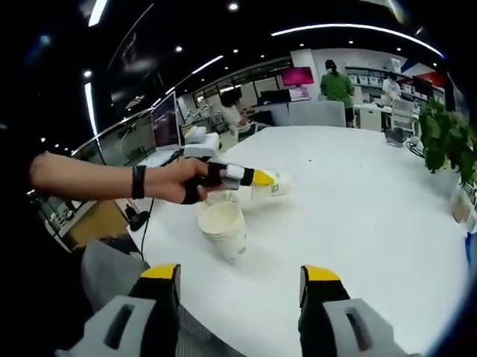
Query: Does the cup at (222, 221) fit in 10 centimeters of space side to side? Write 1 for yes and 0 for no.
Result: 1
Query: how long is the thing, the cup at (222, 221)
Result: 10 centimeters end to end.
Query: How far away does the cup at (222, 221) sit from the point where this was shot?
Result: Around 27 centimeters.
